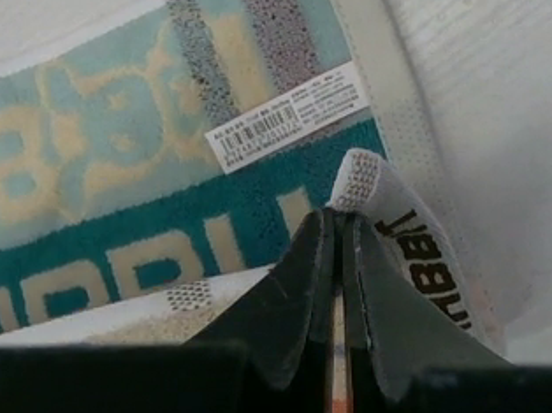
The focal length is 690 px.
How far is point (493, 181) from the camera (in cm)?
21.1
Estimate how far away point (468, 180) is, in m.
0.213
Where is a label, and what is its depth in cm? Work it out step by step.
Position in the image: (326, 99)
Edges: (216, 154), (361, 82)
Size in pixels = sqrt((361 - 216)^2 + (154 - 82)^2) = 162 px
True size: about 5.5 cm
Depth = focal length * true size / size in pixels = 690 * 5.5 / 162 = 23.4 cm
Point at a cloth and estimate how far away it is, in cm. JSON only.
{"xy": [48, 187], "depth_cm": 25.1}
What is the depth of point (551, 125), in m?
0.205
